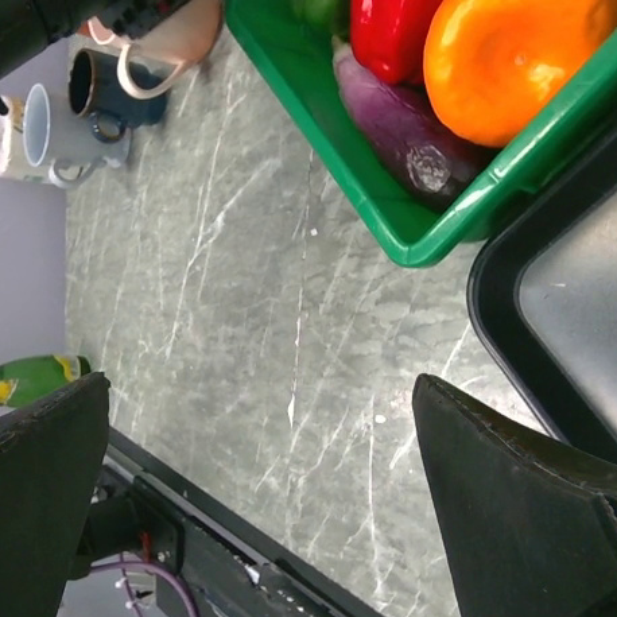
If the camera image were accidentally flipped horizontally once, which side of the gripper would the dark blue mug located at (100, 100) be on, right or left? -> Right.
Which sideways error, right or left from the camera's view, does the dark blue mug located at (100, 100) have when the gripper is the reference? -> Left.
